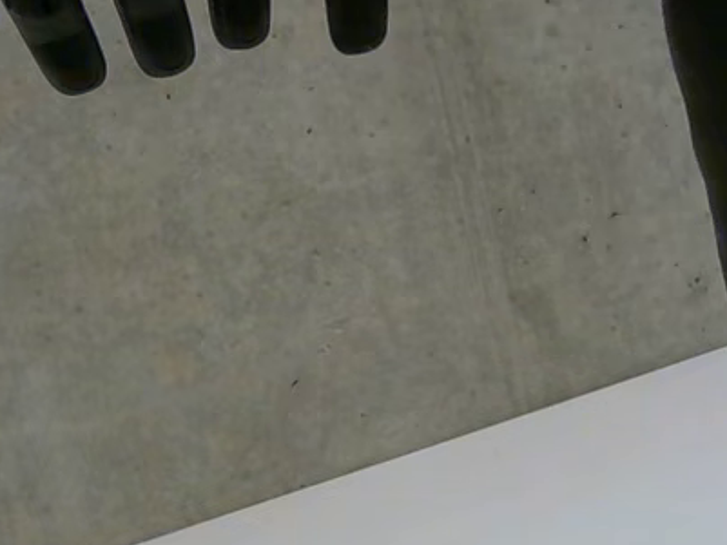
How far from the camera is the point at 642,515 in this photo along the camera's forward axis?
1.661 ft

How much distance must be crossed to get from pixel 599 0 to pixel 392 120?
23.4 cm

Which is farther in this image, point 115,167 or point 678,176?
point 678,176

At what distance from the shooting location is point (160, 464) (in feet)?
2.120

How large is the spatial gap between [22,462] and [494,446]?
16.53 inches

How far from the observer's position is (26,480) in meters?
0.627

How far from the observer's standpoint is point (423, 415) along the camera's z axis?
0.687m

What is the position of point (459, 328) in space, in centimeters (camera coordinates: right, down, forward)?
(9.3, 5.4, 68.4)

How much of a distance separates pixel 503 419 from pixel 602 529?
0.678 feet

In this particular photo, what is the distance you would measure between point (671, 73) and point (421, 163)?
0.891ft

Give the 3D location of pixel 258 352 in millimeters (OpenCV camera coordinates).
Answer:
(-96, 73, 651)

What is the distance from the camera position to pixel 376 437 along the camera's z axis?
680mm

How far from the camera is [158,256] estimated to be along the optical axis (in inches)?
24.60

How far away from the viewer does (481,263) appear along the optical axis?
2.233 ft

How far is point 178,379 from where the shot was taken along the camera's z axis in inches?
25.21

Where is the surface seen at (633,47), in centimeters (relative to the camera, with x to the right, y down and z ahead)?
(26.3, -21.9, 68.5)

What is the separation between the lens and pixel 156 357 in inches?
24.99

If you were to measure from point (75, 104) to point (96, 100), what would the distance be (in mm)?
18

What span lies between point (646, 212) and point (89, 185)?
52.6cm
